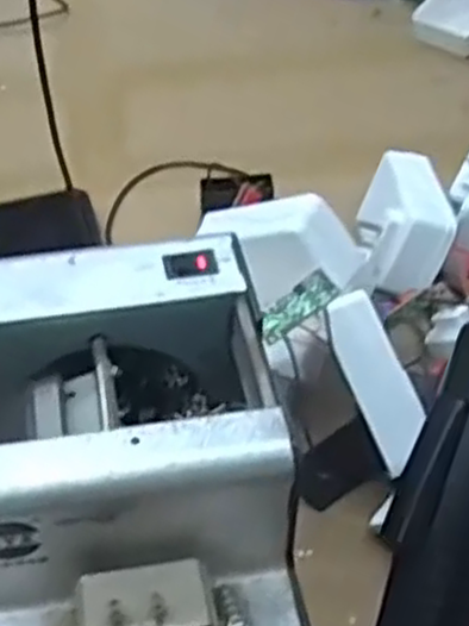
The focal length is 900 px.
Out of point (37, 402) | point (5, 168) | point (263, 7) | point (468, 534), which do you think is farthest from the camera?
point (263, 7)

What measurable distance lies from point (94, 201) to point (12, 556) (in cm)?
34.8

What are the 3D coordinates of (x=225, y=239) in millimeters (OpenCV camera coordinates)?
(-4, -30, 374)

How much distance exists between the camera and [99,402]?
0.335 metres

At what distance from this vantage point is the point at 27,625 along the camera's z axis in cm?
31.7

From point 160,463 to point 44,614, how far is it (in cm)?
7.9

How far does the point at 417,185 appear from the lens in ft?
1.739

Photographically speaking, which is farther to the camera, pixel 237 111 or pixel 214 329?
pixel 237 111

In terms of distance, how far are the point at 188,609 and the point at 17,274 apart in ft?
0.486

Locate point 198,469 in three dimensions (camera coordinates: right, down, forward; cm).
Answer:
(-1.2, 5.2, 29.5)

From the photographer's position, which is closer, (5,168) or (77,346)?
(77,346)

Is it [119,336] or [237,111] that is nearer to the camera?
[119,336]

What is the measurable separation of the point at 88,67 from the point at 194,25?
11.8 centimetres

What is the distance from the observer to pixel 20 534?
0.969 feet

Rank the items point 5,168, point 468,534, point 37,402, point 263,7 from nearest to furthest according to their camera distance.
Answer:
point 468,534 → point 37,402 → point 5,168 → point 263,7

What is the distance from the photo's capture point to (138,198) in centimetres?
61.4

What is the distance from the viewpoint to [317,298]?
42.9cm

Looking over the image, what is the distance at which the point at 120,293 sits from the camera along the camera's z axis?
351 mm

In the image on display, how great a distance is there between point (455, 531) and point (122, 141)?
465mm

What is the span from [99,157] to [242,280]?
1.086 ft

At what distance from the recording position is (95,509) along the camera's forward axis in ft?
0.965

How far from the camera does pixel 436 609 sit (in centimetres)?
29.6

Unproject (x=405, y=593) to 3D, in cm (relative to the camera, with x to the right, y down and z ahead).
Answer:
(5.7, 9.3, 29.9)
